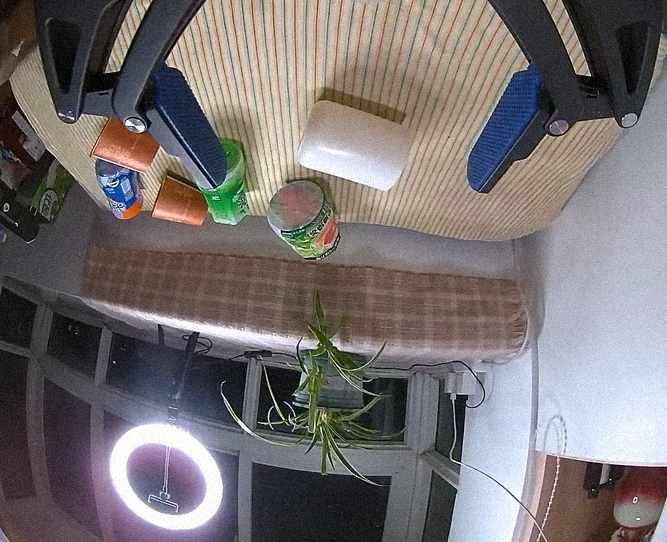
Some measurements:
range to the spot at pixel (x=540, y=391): 394 mm.
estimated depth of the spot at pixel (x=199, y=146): 82 mm.
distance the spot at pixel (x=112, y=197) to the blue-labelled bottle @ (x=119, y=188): 25 mm.
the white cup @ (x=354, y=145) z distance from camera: 244 mm.
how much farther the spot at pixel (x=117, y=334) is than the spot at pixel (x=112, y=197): 902 mm.
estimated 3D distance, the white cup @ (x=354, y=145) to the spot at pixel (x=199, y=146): 187 mm.
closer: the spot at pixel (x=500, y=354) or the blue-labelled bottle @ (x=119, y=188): The blue-labelled bottle @ (x=119, y=188).
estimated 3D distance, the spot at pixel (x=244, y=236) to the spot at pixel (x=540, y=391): 621 mm.
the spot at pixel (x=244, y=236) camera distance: 519 mm.
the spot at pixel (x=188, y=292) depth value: 477 mm.
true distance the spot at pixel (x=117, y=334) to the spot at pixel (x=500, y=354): 1705 mm.
